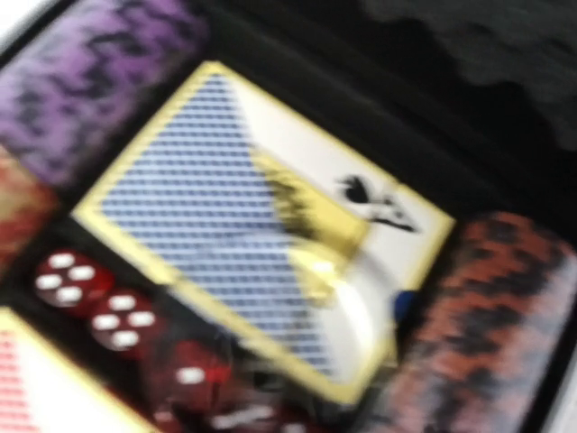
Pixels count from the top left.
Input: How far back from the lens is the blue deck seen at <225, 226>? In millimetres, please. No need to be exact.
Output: 126 millimeters
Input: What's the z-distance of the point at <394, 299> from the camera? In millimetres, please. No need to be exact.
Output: 125 millimeters
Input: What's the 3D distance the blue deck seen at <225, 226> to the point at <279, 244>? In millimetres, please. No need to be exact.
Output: 16 millimeters
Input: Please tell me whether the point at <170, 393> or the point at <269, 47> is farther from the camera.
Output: the point at <269, 47>
